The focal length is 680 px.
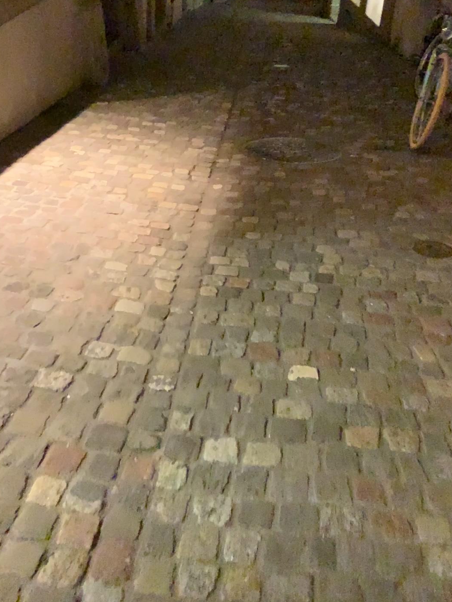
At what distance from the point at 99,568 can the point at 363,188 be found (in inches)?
112

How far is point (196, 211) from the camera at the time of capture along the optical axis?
11.3ft

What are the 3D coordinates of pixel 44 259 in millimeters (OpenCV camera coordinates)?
(-731, -168, 2782)

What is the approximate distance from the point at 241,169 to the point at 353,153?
85 centimetres

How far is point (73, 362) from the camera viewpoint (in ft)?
7.13

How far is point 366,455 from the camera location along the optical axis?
186 centimetres

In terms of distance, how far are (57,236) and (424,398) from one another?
1.70 metres

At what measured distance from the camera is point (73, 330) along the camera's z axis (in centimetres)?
234

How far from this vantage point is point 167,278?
2.75m

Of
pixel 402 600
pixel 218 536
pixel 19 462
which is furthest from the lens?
pixel 19 462

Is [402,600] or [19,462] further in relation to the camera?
[19,462]

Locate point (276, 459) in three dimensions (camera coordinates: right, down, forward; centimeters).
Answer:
(14, 42, 184)

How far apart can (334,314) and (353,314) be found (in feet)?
0.24

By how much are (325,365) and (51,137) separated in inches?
109

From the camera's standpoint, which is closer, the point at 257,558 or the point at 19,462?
the point at 257,558

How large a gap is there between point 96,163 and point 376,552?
2.94 meters

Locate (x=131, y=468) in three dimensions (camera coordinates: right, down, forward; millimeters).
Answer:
(-244, 435, 1784)

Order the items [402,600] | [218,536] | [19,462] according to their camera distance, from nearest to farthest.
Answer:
[402,600], [218,536], [19,462]

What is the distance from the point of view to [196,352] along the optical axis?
229 centimetres

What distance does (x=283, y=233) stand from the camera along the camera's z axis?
3.24 meters

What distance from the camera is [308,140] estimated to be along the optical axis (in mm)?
4713

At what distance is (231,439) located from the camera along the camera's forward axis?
6.24ft
